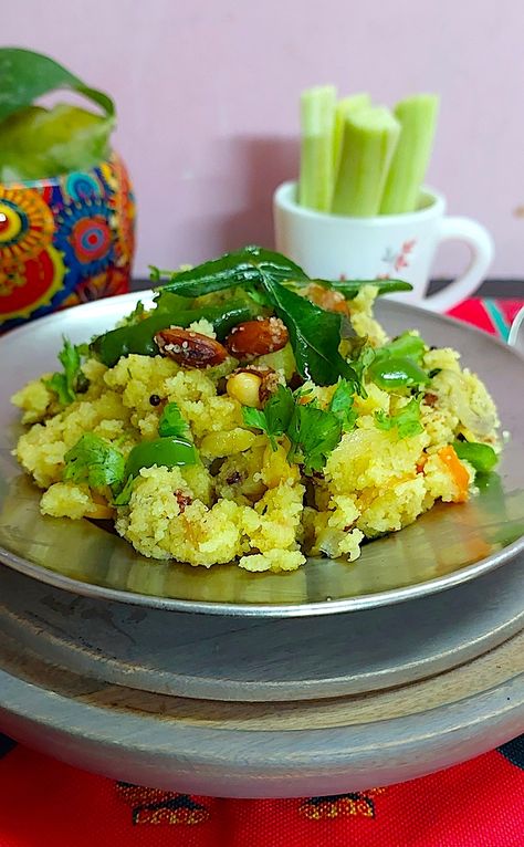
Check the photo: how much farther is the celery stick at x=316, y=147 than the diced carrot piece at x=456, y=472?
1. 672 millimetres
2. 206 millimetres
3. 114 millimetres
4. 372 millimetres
2
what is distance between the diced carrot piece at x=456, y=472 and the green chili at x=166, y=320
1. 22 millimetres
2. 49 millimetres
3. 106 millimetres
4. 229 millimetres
3
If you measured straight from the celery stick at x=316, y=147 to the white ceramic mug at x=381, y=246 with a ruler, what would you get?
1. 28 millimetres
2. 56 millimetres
2
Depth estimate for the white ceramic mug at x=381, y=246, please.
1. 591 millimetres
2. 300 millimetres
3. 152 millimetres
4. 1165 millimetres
1
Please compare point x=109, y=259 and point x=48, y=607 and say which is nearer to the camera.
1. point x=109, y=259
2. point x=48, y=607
2
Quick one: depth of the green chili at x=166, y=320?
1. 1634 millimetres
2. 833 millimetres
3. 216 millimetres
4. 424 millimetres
4
